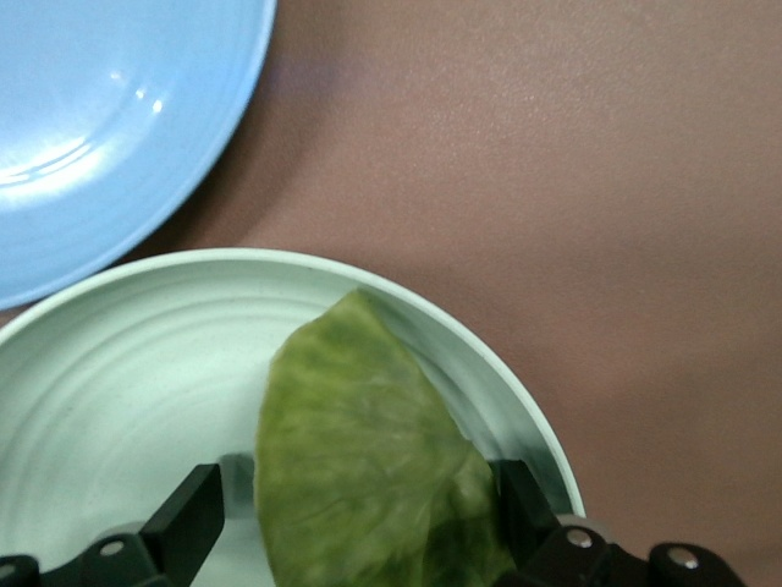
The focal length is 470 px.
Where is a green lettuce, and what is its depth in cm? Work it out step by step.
Position in the image: (368, 465)
Edges: (257, 437), (466, 437)
Size in the image = 466 - 257 = 209 px
Real size ≈ 5.8 cm
Distance = focal length × real size / size in the image = 470 × 5.8 / 209 = 13.0 cm
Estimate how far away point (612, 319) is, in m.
0.154
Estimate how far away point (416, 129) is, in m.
0.148
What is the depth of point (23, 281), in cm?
12.6
